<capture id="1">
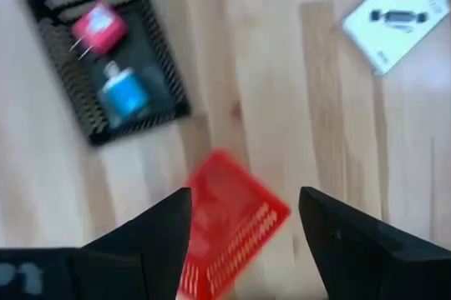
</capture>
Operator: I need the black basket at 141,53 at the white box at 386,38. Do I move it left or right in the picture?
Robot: right
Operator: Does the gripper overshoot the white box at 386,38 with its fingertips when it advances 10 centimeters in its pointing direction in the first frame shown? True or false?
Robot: false
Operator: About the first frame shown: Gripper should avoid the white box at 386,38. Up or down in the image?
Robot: down
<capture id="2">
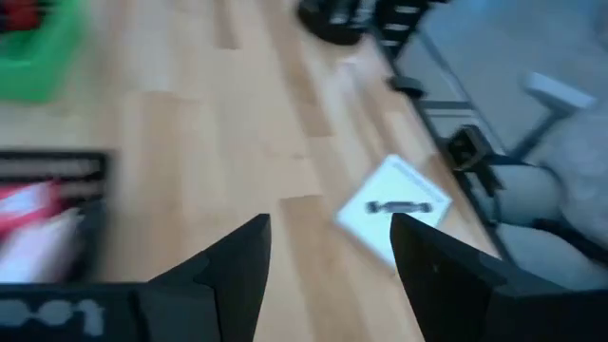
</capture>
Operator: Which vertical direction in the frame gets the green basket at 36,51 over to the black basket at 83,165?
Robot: down
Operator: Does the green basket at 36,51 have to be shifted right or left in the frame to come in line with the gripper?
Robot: right
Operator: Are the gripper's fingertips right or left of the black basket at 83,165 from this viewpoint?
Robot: right
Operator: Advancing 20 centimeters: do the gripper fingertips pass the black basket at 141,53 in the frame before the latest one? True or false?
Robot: false
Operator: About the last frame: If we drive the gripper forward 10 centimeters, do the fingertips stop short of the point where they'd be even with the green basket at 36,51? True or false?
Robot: true
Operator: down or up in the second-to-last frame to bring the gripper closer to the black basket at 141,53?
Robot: up
